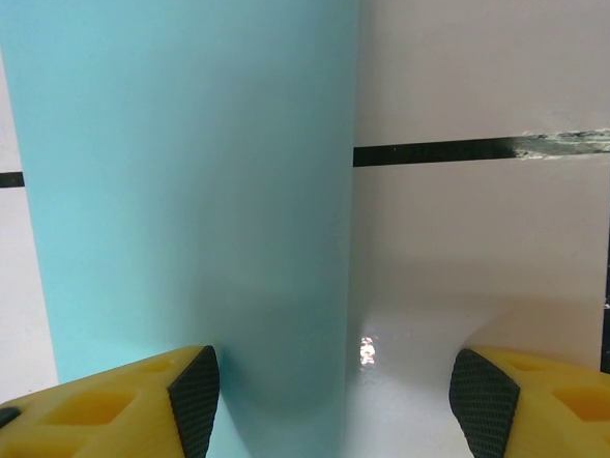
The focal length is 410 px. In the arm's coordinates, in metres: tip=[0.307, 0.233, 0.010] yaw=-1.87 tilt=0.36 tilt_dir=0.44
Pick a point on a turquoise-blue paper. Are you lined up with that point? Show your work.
Turquoise-blue paper: pixel (182, 89)
Going straight down, the gripper lands at: (342, 359)
Offset right in the image ~ -0.034 m
Offset up in the image ~ 0.062 m
Image right, in the arm's axes = (cos(yaw), sin(yaw)) = (cos(-1.87), sin(-1.87)) = (-0.295, -0.956)
Image up, in the arm's axes = (-sin(yaw), cos(yaw)) = (0.956, -0.295)
Move = offset right * image right + offset up * image up = -0.034 * (-0.295, -0.956) + 0.062 * (0.956, -0.295) = (0.069, 0.014) m
New position = tip + move = (0.307, 0.233) + (0.069, 0.014) = (0.376, 0.247) m
Length of the move = sqrt(0.069**2 + 0.014**2) = 0.070 m
Lined up (within 0.02 m)? 0.070 >= 0.02, so no
